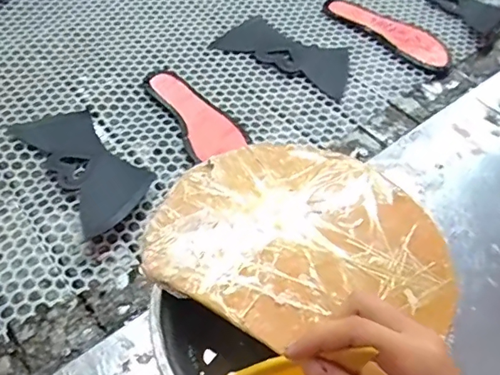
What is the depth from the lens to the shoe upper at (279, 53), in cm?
71.8
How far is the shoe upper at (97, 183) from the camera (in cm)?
56.2
